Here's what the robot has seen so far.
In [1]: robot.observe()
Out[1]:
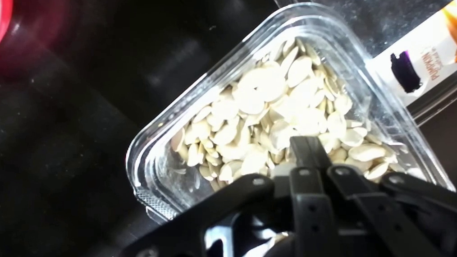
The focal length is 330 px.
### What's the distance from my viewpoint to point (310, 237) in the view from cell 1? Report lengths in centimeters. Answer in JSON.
{"result_cm": 8.4}

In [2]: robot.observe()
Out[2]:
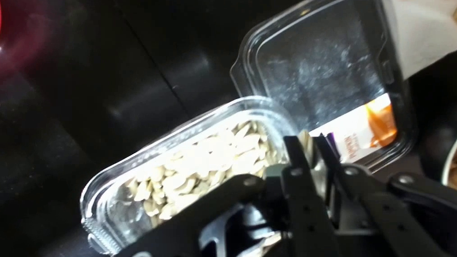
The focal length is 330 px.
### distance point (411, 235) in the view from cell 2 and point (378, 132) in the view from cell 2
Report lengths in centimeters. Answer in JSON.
{"result_cm": 23.4}

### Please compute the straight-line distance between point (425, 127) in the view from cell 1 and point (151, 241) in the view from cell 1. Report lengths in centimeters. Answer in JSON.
{"result_cm": 25.3}

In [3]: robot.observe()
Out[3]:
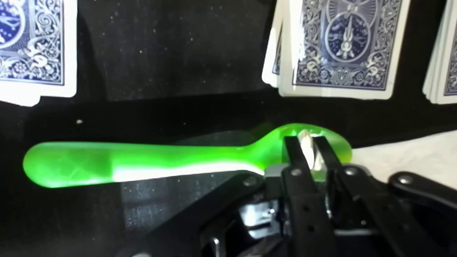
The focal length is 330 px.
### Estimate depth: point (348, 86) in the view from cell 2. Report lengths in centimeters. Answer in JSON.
{"result_cm": 27.4}

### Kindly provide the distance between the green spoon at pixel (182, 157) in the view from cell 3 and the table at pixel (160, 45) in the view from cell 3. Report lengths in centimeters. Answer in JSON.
{"result_cm": 5.5}

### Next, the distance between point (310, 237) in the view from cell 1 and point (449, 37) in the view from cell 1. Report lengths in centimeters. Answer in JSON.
{"result_cm": 22.6}

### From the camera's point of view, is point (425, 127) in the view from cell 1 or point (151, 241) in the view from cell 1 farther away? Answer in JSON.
{"result": "point (425, 127) in the view from cell 1"}

